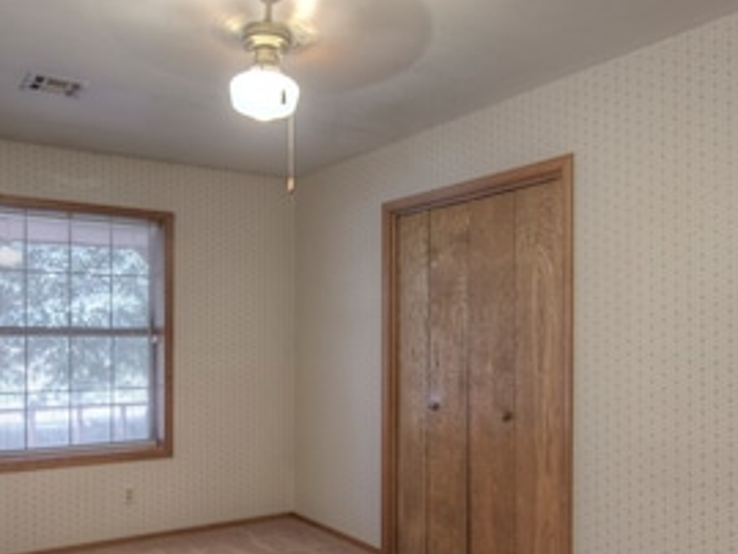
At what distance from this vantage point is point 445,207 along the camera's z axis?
4.06m

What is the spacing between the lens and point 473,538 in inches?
148

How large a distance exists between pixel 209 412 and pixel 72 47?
8.84 feet

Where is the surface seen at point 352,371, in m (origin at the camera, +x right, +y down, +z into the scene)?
(-0.13, 0.63, 4.67)

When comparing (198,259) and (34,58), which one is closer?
(34,58)

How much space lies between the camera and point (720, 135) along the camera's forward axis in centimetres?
280

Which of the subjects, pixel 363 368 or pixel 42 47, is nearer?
pixel 42 47

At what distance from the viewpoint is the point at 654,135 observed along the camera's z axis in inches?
119

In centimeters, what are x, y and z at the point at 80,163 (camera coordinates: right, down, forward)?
(-182, -70, 446)

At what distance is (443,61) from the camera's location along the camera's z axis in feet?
10.4

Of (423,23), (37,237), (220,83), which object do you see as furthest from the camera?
(37,237)

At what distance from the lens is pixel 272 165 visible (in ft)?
16.2

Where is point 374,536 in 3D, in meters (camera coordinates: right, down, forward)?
(0.02, 1.61, 4.36)

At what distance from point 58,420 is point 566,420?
9.94 feet

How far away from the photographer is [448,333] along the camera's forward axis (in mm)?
3980

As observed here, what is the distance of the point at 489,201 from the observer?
12.5 feet

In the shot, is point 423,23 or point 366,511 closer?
point 423,23

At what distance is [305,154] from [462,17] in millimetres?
2112

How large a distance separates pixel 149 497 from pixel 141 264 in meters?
1.54

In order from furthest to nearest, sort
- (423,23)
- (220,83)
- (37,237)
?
(37,237)
(220,83)
(423,23)

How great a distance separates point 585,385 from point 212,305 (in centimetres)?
266

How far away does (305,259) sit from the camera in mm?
5178

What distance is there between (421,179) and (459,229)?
0.42 m
